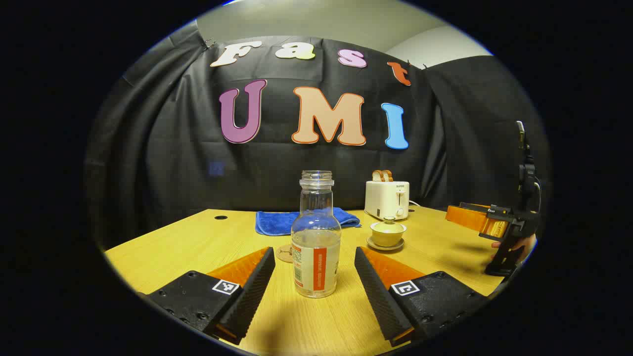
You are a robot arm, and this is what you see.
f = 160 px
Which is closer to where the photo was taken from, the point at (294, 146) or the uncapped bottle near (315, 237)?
the uncapped bottle near (315, 237)
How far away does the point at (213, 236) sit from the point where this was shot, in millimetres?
366 millimetres
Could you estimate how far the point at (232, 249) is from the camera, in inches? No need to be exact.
12 inches
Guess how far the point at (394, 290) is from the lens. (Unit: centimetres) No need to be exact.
6 centimetres
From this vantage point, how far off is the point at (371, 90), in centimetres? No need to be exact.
70 centimetres
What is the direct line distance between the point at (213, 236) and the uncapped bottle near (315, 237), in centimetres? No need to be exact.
38 centimetres
